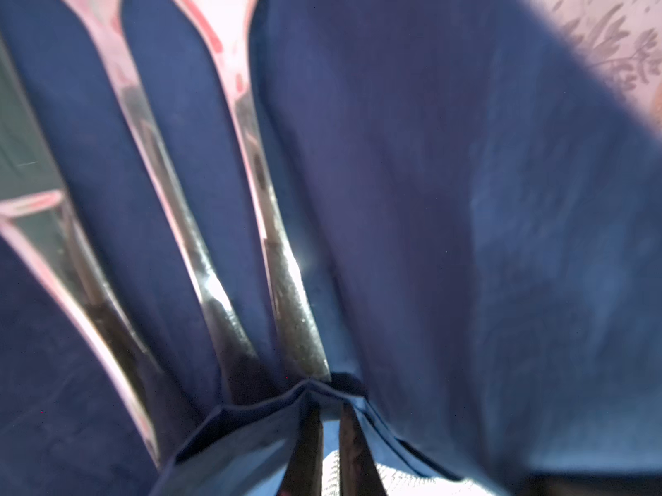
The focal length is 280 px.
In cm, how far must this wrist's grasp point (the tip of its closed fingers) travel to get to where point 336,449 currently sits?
1.3

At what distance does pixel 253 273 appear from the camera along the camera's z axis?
2.92 inches

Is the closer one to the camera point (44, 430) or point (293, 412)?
point (44, 430)

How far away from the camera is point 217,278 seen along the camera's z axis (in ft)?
0.232

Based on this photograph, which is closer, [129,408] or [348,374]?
[129,408]

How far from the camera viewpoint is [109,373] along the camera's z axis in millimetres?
65

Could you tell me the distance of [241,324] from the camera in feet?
0.252

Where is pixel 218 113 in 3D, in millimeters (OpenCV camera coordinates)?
(-24, -27, 62)

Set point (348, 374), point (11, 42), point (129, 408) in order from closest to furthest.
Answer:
point (11, 42), point (129, 408), point (348, 374)

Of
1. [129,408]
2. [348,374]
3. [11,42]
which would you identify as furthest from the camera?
[348,374]

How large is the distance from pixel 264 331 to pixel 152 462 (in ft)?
0.146

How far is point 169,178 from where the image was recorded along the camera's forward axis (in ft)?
0.201

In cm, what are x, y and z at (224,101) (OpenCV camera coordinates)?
(-2.3, -3.0, 6.2)

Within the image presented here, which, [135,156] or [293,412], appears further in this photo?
[293,412]

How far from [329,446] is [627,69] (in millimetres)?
200

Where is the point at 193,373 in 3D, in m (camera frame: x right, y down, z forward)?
(-0.037, 0.032, 0.074)

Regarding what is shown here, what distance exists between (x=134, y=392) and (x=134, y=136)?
0.057m

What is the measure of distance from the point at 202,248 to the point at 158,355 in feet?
0.093

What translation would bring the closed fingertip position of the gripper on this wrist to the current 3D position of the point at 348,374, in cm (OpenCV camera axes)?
(0.6, -1.4, 0.2)

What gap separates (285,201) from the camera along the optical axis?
2.91 inches

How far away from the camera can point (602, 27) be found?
115mm

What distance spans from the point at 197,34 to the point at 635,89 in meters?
0.195

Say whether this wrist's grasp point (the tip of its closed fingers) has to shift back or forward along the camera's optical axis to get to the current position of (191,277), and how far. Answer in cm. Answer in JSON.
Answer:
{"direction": "back", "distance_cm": 2.4}

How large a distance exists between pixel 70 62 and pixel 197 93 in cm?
2.0

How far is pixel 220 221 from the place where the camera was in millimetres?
67

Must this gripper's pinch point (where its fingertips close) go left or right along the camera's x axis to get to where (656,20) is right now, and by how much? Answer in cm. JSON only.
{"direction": "right", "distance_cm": 14.7}

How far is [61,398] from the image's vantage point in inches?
2.44
